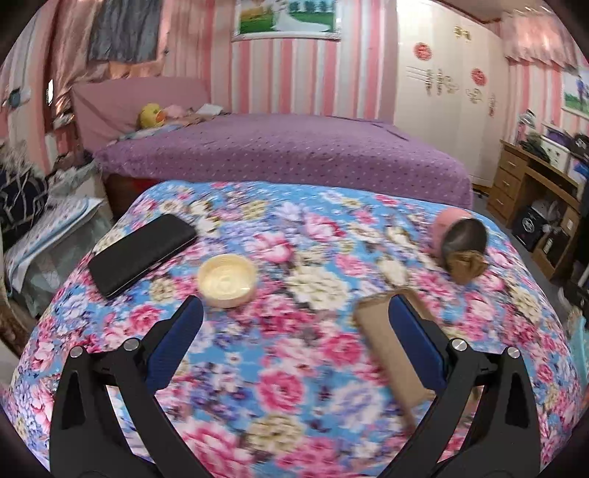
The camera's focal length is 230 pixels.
camera proximity the point at (275, 372) vs the point at (206, 311) = point at (275, 372)
the point at (476, 154) depth from viewpoint (metres) = 1.900
farther one between the point at (122, 336) and the point at (293, 229) = point at (293, 229)
